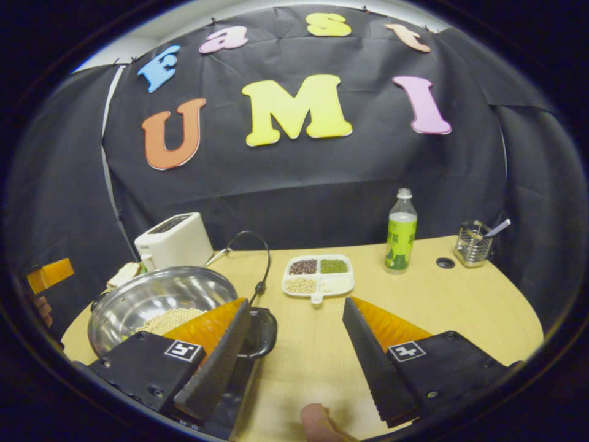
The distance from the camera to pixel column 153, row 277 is 0.30 m.
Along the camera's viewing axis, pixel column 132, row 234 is 0.72 m out.
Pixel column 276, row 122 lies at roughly 0.60 m from the camera.
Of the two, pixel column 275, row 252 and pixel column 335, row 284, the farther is pixel column 275, row 252.
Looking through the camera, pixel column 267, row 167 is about 0.65 m away.
